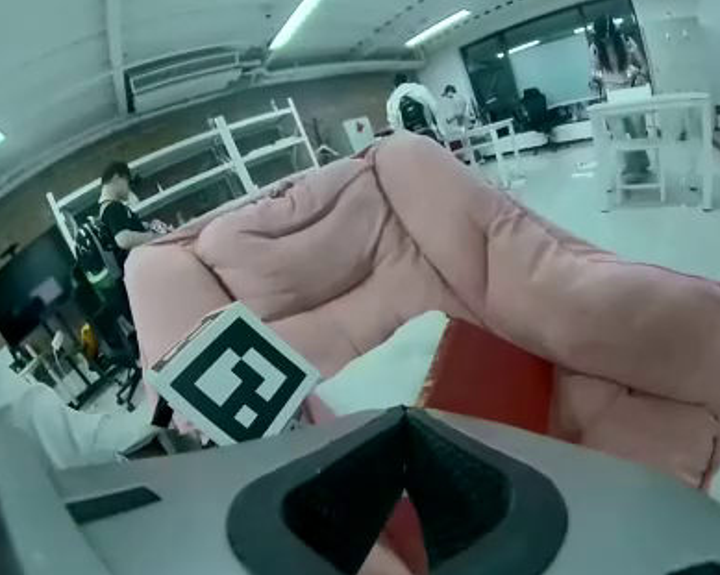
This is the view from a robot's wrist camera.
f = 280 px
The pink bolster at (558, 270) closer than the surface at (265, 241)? yes
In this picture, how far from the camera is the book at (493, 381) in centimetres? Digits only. 32.0
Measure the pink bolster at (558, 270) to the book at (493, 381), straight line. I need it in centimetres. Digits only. 18.5
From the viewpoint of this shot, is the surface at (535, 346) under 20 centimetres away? no
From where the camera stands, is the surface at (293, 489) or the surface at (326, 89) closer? surface at (293, 489)
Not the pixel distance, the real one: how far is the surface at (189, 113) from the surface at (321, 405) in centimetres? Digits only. 423.6
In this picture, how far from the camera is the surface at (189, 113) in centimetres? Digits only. 309.1
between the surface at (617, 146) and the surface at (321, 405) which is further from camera surface at (617, 146)
